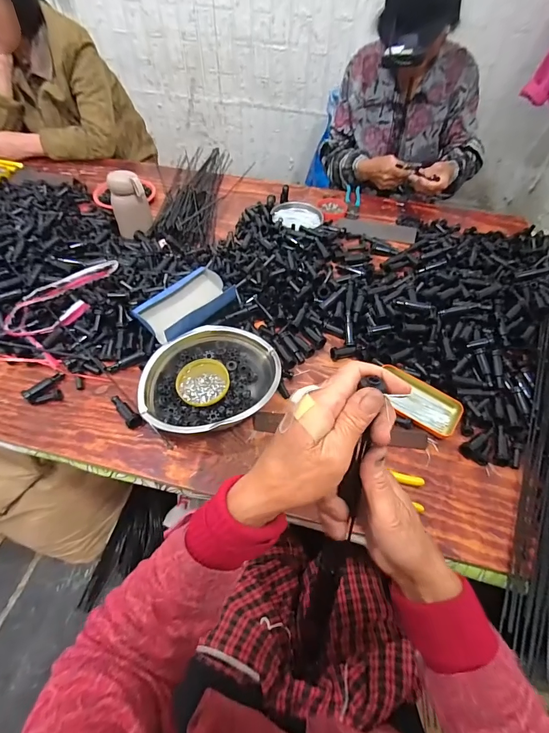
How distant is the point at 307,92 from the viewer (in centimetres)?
162.9

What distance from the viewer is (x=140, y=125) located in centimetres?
139.4

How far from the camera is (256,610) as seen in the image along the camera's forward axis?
0.56 m

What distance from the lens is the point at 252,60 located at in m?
1.60

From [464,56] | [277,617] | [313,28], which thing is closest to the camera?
[277,617]

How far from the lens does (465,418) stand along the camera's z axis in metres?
0.56

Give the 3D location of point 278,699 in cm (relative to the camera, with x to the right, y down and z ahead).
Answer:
(0.5, 44.2, 45.9)

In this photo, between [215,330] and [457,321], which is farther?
[457,321]

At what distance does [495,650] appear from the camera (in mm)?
284

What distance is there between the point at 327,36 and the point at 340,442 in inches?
75.02

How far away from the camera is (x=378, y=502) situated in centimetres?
27.8

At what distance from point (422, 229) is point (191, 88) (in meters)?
1.58

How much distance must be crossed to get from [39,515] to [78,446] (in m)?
0.57

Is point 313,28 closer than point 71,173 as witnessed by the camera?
No

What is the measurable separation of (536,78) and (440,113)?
457 mm

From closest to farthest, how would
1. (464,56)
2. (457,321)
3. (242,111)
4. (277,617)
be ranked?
1. (277,617)
2. (457,321)
3. (464,56)
4. (242,111)

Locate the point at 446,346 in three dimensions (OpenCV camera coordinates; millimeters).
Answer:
(304, -35, 612)

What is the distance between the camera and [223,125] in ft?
6.02

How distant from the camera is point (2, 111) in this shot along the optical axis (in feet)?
3.65

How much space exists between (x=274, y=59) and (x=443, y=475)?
6.273 feet

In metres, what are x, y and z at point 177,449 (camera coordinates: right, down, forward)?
(-0.149, 0.126, 0.528)

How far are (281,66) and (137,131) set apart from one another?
2.515 ft

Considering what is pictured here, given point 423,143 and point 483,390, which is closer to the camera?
point 483,390
